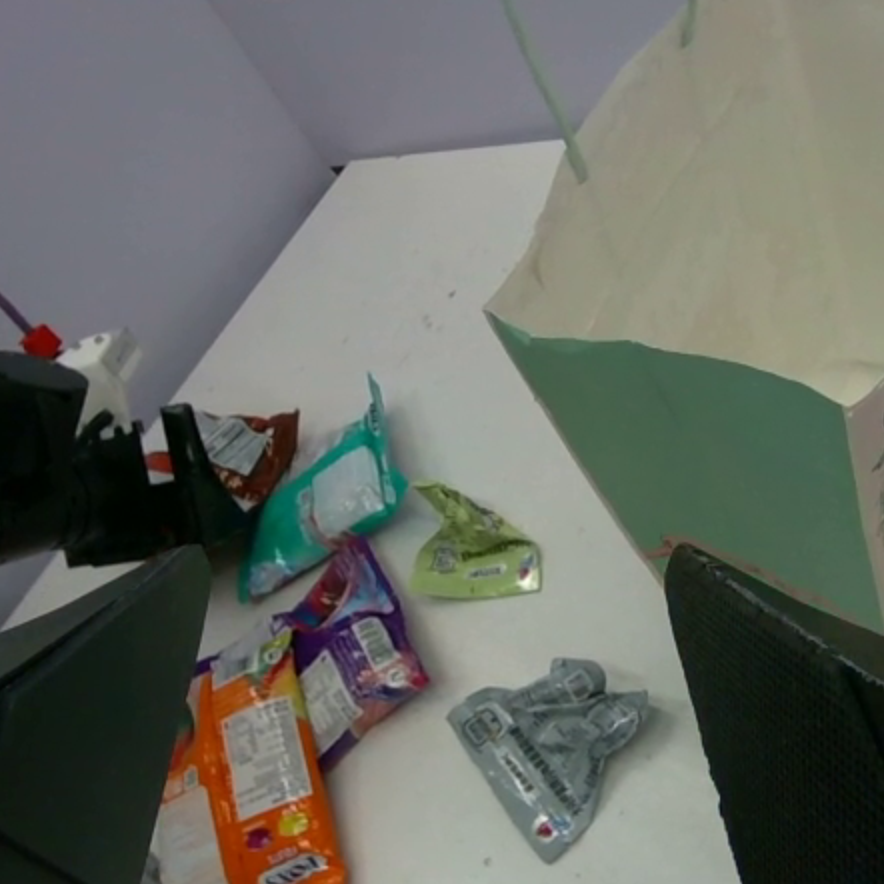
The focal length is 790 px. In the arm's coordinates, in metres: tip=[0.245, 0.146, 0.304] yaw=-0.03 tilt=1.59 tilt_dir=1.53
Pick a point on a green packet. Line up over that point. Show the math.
Green packet: at (479, 557)
Where the gripper would land: (774, 869)
Offset right in the image ≈ -0.134 m
Offset up in the image ≈ 0.202 m
Image right, in the arm's axes = (cos(yaw), sin(yaw)) = (cos(-0.03), sin(-0.03)) = (1.000, -0.030)
Image up, in the arm's axes = (-sin(yaw), cos(yaw)) = (0.030, 1.000)
Move = offset right × image right + offset up × image up = -0.134 × (1.000, -0.030) + 0.202 × (0.030, 1.000) = (-0.128, 0.206) m
Target = tip + move = (0.245, 0.146) + (-0.128, 0.206) = (0.117, 0.352) m
Length of the move = √((-0.128)² + 0.206²) = 0.243 m
Lined up already (within 0.02 m)? 0.243 ≥ 0.02, so no
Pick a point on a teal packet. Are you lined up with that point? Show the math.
Teal packet: at (337, 497)
Where the gripper would land: (774, 869)
Offset right in the image ≈ -0.234 m
Offset up in the image ≈ 0.270 m
Image right, in the arm's axes = (cos(yaw), sin(yaw)) = (cos(-0.03), sin(-0.03)) = (1.000, -0.030)
Image up, in the arm's axes = (-sin(yaw), cos(yaw)) = (0.030, 1.000)
Move = offset right × image right + offset up × image up = -0.234 × (1.000, -0.030) + 0.270 × (0.030, 1.000) = (-0.226, 0.277) m
Target = tip + move = (0.245, 0.146) + (-0.226, 0.277) = (0.019, 0.423) m
Length of the move = √((-0.226)² + 0.277²) = 0.357 m
Lined up (within 0.02 m)? 0.357 ≥ 0.02, so no
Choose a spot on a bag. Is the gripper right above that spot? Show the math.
Bag: at (751, 317)
Where the gripper would land: (774, 869)
Offset right in the image ≈ 0.071 m (as if seen from straight overhead; perspective puts the point's pixel left of the landing spot)
Offset up in the image ≈ 0.208 m
Image right, in the arm's axes = (cos(yaw), sin(yaw)) = (cos(-0.03), sin(-0.03)) = (1.000, -0.030)
Image up, in the arm's axes = (-sin(yaw), cos(yaw)) = (0.030, 1.000)
Move = offset right × image right + offset up × image up = 0.071 × (1.000, -0.030) + 0.208 × (0.030, 1.000) = (0.077, 0.206) m
Target = tip + move = (0.245, 0.146) + (0.077, 0.206) = (0.322, 0.352) m
Length of the move = √(0.077² + 0.206²) = 0.220 m
Lined up (within 0.02 m)? 0.220 ≥ 0.02, so no
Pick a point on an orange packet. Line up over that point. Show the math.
Orange packet: at (249, 847)
Where the gripper would land: (774, 869)
Offset right in the image ≈ -0.278 m
Offset up in the image ≈ 0.038 m
Image right, in the arm's axes = (cos(yaw), sin(yaw)) = (cos(-0.03), sin(-0.03)) = (1.000, -0.030)
Image up, in the arm's axes = (-sin(yaw), cos(yaw)) = (0.030, 1.000)
Move = offset right × image right + offset up × image up = -0.278 × (1.000, -0.030) + 0.038 × (0.030, 1.000) = (-0.277, 0.046) m
Target = tip + move = (0.245, 0.146) + (-0.277, 0.046) = (-0.032, 0.192) m
Length of the move = √((-0.277)² + 0.046²) = 0.281 m
Lined up already (within 0.02 m)? 0.281 ≥ 0.02, so no
